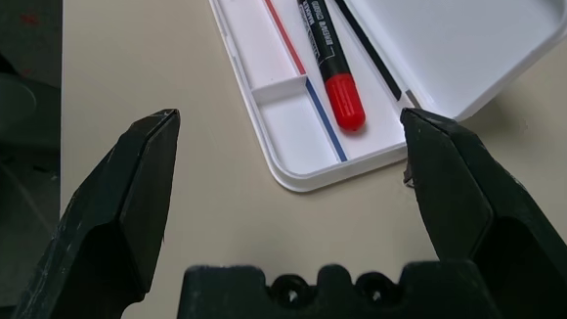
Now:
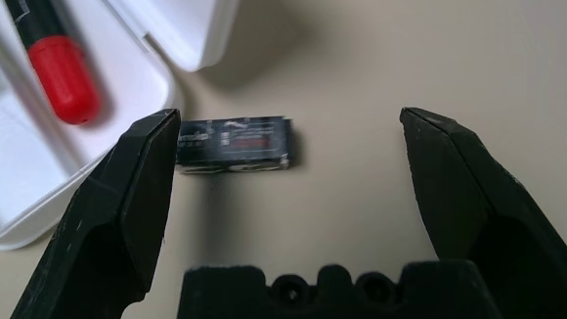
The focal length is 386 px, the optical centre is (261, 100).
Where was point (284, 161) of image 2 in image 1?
hidden
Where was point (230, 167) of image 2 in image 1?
hidden
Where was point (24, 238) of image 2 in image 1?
[304, 187]
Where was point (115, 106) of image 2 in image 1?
[372, 128]
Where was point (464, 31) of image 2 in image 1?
out of view
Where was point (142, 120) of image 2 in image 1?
[421, 138]
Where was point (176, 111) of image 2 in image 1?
on the gripper
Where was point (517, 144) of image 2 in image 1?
out of view
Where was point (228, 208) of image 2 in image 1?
hidden
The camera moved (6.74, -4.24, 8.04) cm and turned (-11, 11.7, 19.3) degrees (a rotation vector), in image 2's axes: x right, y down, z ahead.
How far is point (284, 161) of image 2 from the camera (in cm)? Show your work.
In image 1: hidden, so can't triangulate
Depth: about 12.8 cm
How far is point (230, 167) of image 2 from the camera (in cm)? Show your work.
In image 1: hidden, so can't triangulate
Depth: about 13.2 cm
